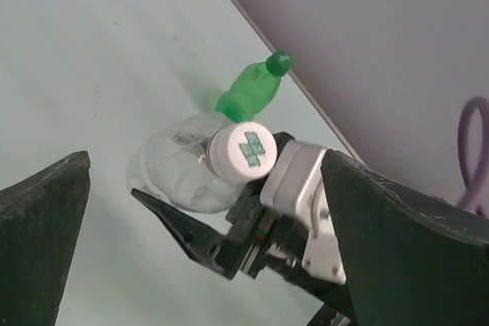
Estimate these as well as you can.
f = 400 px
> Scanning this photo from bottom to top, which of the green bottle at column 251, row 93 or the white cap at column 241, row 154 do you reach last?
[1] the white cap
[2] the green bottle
2
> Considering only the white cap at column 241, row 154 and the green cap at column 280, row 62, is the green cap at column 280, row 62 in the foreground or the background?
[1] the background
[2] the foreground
1
